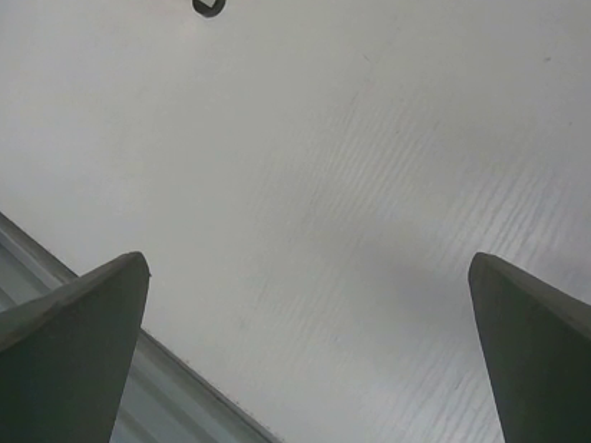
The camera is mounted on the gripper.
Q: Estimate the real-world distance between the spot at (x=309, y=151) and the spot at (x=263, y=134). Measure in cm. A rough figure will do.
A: 4
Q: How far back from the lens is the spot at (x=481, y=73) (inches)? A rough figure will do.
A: 12
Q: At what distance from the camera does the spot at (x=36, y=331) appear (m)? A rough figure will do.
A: 0.09
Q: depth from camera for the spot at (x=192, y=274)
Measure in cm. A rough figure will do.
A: 37
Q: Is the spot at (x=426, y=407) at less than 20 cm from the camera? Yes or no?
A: No
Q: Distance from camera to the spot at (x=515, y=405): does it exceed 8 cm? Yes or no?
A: Yes
